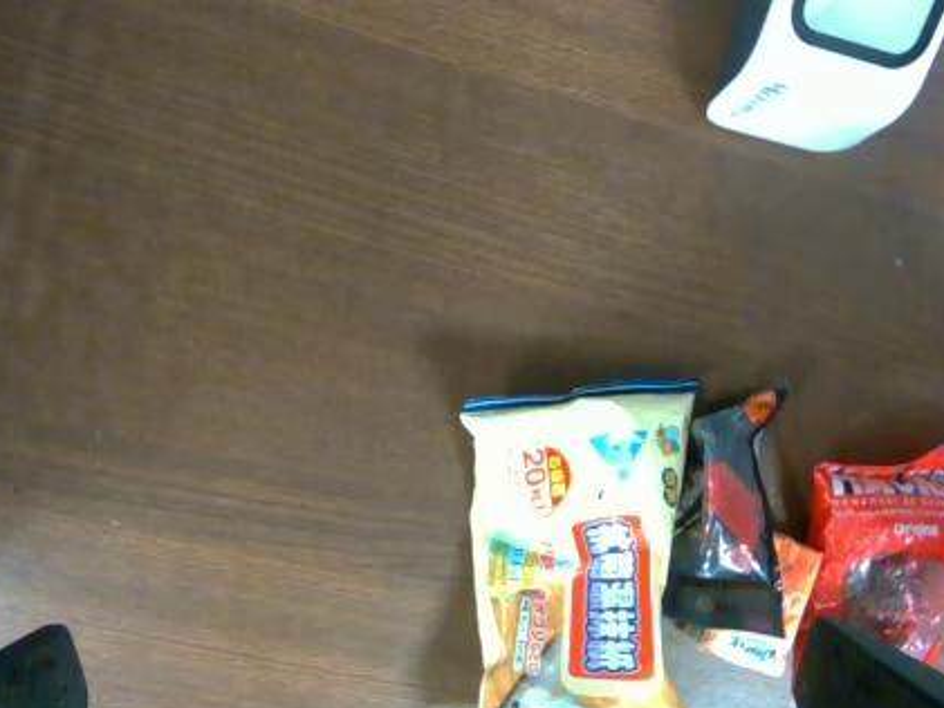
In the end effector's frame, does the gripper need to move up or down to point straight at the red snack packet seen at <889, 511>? Down
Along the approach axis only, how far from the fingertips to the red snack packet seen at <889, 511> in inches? 10.4 in
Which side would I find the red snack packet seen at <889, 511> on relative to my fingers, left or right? Right
